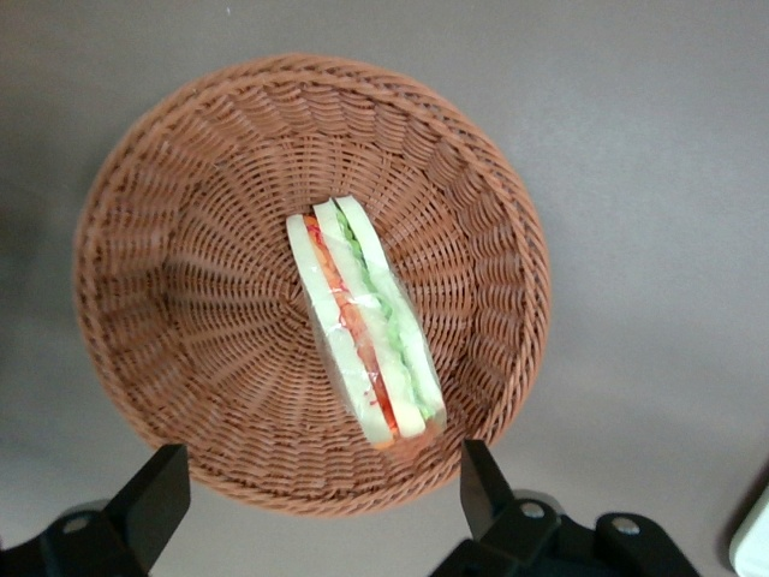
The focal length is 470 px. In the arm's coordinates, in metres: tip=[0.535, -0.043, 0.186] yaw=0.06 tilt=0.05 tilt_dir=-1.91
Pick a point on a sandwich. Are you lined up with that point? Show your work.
Sandwich: at (365, 319)
Going straight down, the gripper lands at: (365, 370)
Offset right in the image ≈ -0.001 m
Offset up in the image ≈ 0.021 m
Image right, in the arm's axes = (cos(yaw), sin(yaw)) = (cos(0.06), sin(0.06)) = (0.998, 0.060)
Image up, in the arm's axes = (-sin(yaw), cos(yaw)) = (-0.060, 0.998)
Move = offset right × image right + offset up × image up = -0.001 × (0.998, 0.060) + 0.021 × (-0.060, 0.998) = (-0.002, 0.021) m
Goal = tip + move = (0.535, -0.043) + (-0.002, 0.021) = (0.533, -0.022) m
Length of the move = √((-0.002)² + 0.021²) = 0.021 m
Lined up (within 0.02 m)? 0.021 ≥ 0.02, so no
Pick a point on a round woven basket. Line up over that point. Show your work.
Round woven basket: at (182, 266)
Going straight down, the gripper lands at: (365, 370)
Offset right in the image ≈ -0.132 m
Offset up in the image ≈ 0.039 m
Image right, in the arm's axes = (cos(yaw), sin(yaw)) = (cos(0.06), sin(0.06)) = (0.998, 0.060)
Image up, in the arm's axes = (-sin(yaw), cos(yaw)) = (-0.060, 0.998)
Move = offset right × image right + offset up × image up = -0.132 × (0.998, 0.060) + 0.039 × (-0.060, 0.998) = (-0.134, 0.031) m
Goal = tip + move = (0.535, -0.043) + (-0.134, 0.031) = (0.401, -0.012) m
Length of the move = √((-0.134)² + 0.031²) = 0.138 m
Lined up before moving (within 0.02 m)? 0.138 ≥ 0.02, so no
